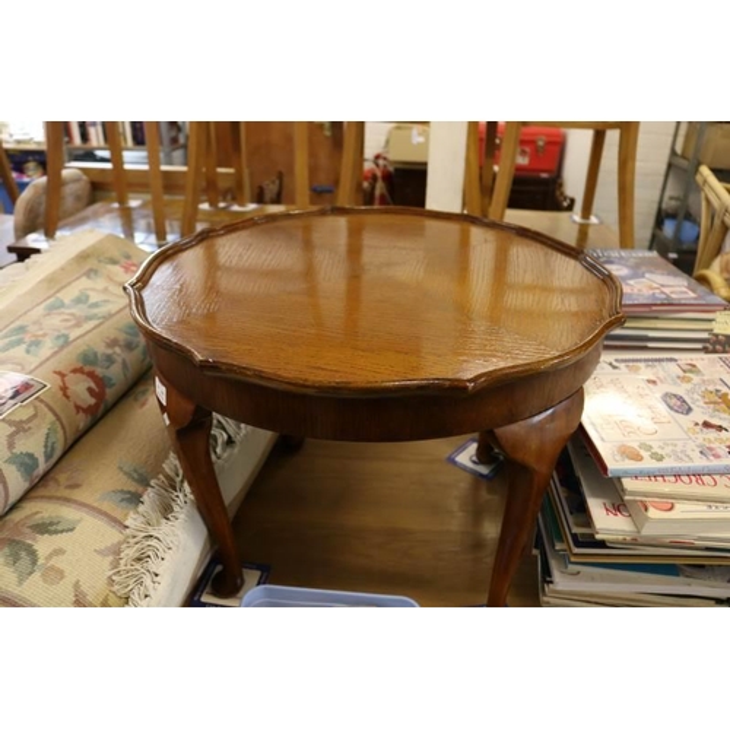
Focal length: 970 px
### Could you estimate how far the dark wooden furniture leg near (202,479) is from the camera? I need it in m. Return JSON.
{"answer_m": 1.22}

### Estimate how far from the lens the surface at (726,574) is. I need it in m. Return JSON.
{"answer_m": 1.25}

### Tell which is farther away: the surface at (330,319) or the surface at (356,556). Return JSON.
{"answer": "surface at (356,556)"}

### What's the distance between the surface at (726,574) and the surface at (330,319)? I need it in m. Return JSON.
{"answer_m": 0.61}

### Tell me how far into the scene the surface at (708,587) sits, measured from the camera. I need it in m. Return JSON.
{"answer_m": 1.24}

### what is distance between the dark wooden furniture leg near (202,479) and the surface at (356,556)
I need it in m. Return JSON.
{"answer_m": 0.33}

